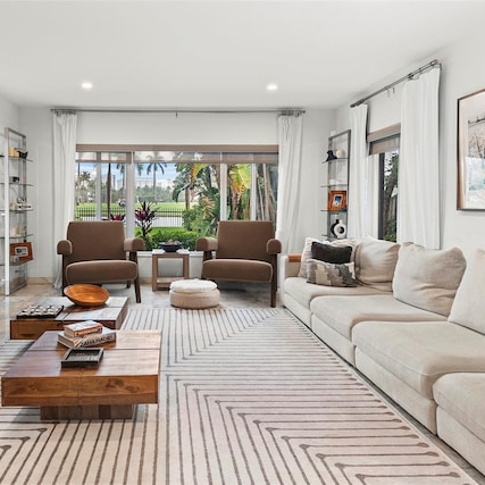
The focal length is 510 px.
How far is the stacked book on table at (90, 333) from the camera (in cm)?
290.5
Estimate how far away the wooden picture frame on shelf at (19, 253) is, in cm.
651.4
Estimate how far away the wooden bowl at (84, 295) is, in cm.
398.0
